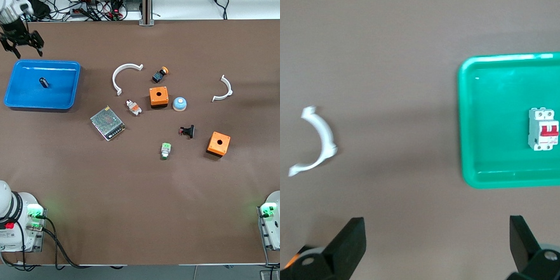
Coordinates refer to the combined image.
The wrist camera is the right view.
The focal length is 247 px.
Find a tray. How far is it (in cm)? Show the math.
Location: (541, 180)
Endpoints: (545, 53), (551, 185)
Size in pixels = √((551 − 545)² + (185 − 53)²) = 132 px
Real size ≈ 26.5 cm
Depth = focal length × real size / size in pixels = 247 × 26.5 / 132 = 49.6 cm
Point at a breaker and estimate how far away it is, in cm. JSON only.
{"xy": [544, 129], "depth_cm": 44.2}
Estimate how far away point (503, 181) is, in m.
0.507
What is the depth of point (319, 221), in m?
0.556
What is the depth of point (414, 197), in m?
0.542
